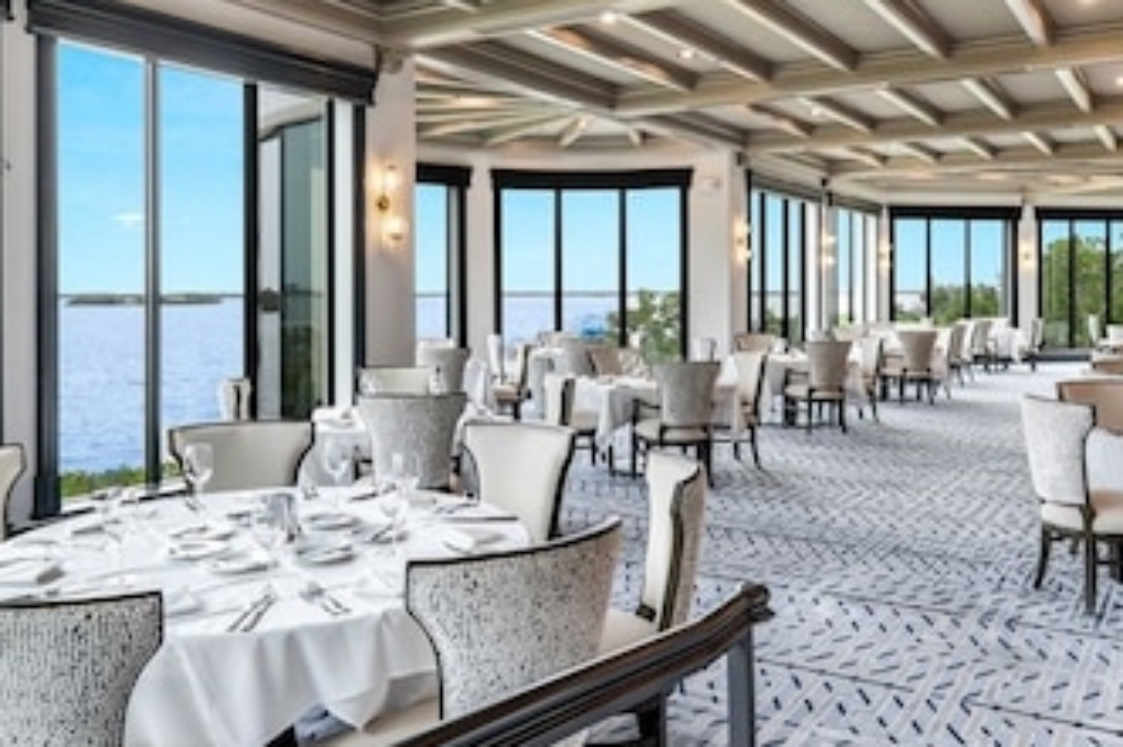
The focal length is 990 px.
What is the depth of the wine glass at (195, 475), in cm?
325.6
